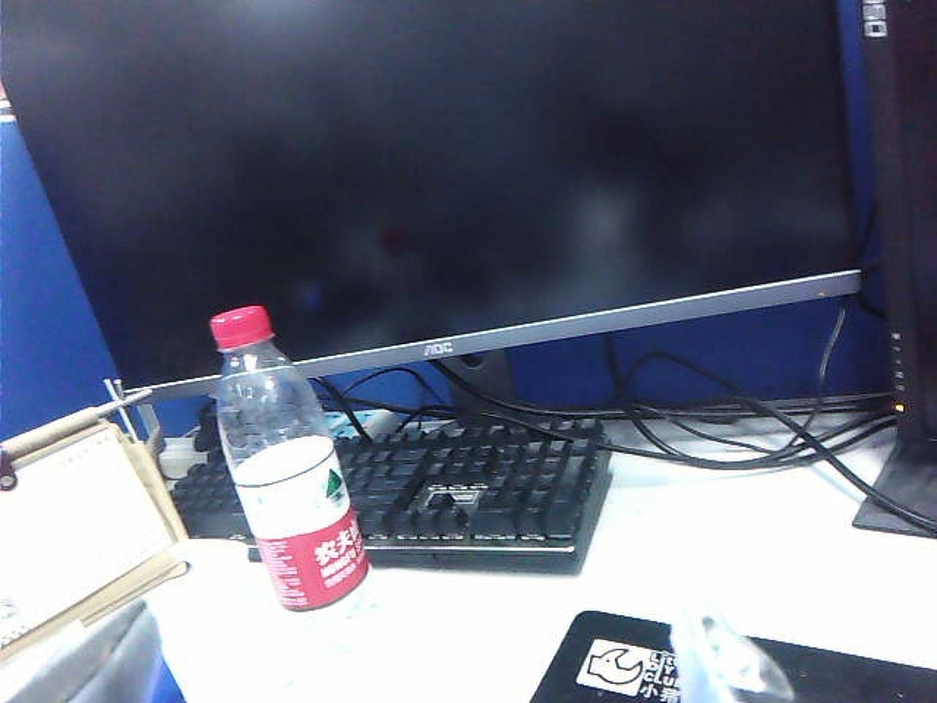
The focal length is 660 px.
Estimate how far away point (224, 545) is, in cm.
57.1
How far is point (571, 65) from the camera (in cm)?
45.2
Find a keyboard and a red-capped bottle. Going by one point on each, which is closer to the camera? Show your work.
Keyboard: pixel (454, 497), depth ≈ 51.3 cm
Red-capped bottle: pixel (278, 445), depth ≈ 39.6 cm
Compare the depths: 39.6 < 51.3
Closer: red-capped bottle
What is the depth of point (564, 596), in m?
0.433
